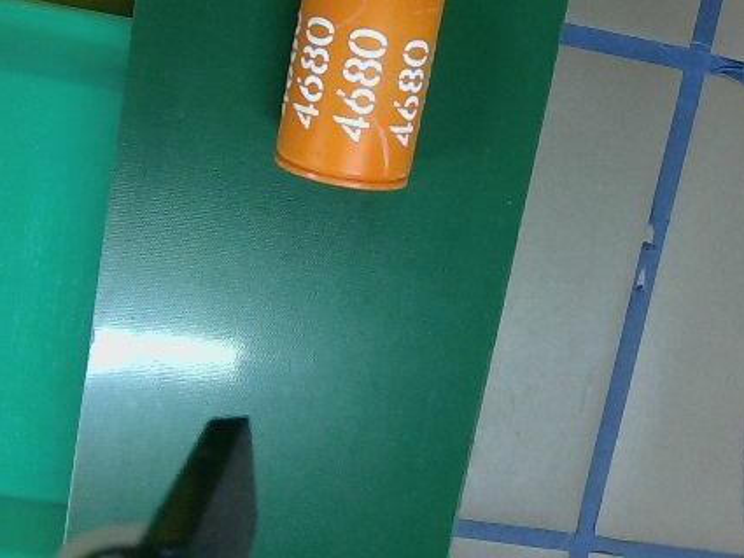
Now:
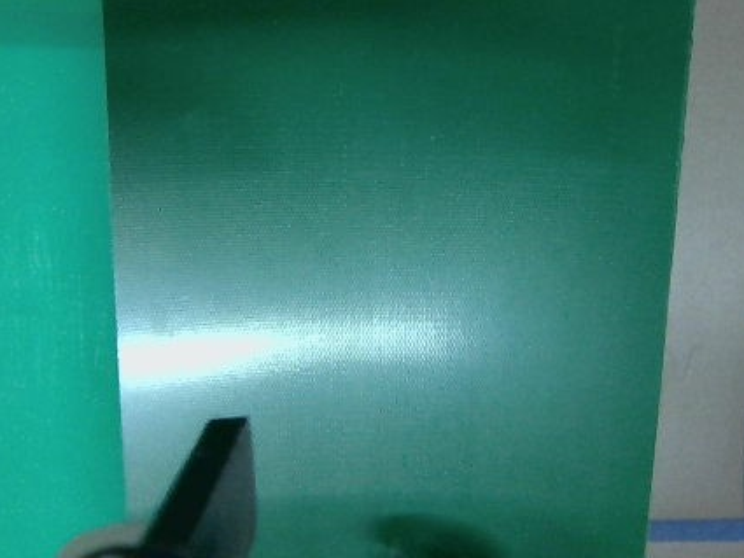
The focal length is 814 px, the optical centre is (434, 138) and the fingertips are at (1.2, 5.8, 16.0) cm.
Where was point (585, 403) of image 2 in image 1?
[423, 417]
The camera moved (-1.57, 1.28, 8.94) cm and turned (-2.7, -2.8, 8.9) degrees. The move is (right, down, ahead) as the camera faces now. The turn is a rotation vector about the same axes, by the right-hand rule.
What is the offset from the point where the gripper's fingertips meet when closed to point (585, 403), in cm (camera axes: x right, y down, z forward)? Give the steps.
Match in image 1: (423, 417)
Lens distortion: small
With the camera's turn undone = (423, 417) rotated by (2.7, 2.8, -8.9) degrees = (502, 371)
Parallax in x = 502 - 585 = -83 px
Pixels from centre = 502 - 434 = 68 px
Depth = (focal length * move right - pixels from centre * move ahead) / parallax = (814 * (-1.57) - 68 * 8.94) / (-83) = (-1277.98 - 607.92) / (-83) = -1885.9 / (-83) = 22.7 cm
Right of the camera = (x - centre x) * depth / focal length = (585 - 434) * 22.7 / 814 = 4.2 cm
Down from the camera = (y - centre y) * depth / focal length = (403 - 138) * 22.7 / 814 = 7.4 cm
Offset = (right, down, depth) - fingertips = (4.2, 7.4, 22.7) - (1.2, 5.8, 16.0) = (3.0, 1.6, 6.7) cm
Between the fingers? no
